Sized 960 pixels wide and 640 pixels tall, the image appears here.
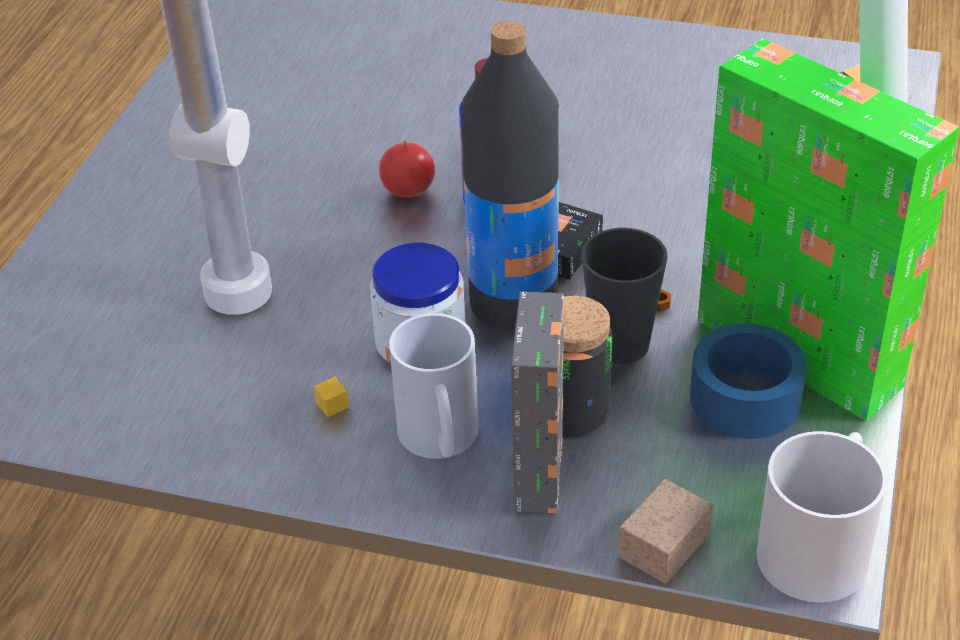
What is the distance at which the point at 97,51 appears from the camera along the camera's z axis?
3.426 m

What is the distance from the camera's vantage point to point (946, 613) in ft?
7.358

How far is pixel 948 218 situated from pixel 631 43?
48.56 inches

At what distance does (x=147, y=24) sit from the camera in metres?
3.503

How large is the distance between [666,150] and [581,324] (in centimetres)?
44.5

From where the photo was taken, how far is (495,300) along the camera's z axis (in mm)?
1500

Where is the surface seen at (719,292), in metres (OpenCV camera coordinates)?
(0.226, -0.026, 1.474)

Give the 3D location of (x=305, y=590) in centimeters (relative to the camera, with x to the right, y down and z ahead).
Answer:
(-25.8, 40.0, 230.8)

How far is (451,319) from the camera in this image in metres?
1.375

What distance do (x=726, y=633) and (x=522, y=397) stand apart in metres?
1.095

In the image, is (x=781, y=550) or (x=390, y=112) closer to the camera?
(x=781, y=550)

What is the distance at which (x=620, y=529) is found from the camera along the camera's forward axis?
4.210ft

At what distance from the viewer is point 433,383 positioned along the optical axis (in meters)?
1.334

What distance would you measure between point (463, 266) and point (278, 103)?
373 millimetres

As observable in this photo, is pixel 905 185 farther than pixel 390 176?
No

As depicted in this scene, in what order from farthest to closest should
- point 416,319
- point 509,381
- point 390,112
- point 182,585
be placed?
point 182,585
point 390,112
point 509,381
point 416,319

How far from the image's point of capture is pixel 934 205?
128.9cm
